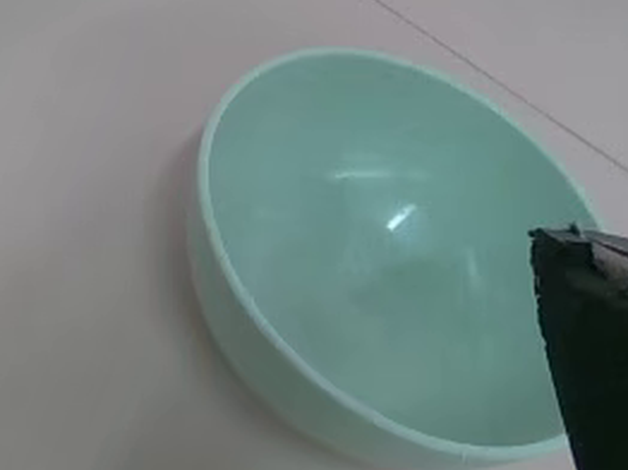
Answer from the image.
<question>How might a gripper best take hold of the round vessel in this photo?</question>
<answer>By gently pinching its rim.</answer>
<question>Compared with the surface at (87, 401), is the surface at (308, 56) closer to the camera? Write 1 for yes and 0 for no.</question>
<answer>0</answer>
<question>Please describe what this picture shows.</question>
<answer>An empty, pale green bowl with a glossy interior rests on a light surface, with a dark, rough-edged object partly visible at the right edge.</answer>
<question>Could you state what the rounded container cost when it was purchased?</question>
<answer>The photo cannot show its price.</answer>
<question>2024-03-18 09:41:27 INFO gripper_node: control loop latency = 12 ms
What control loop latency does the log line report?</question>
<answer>12 ms</answer>
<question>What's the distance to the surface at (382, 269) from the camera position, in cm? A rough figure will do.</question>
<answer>The surface at (382, 269) has a depth from the camera of 32 cm.</answer>
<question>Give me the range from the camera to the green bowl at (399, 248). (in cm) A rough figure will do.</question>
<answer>In this image, the depth of the green bowl at (399, 248) is roughly 32 cm.</answer>
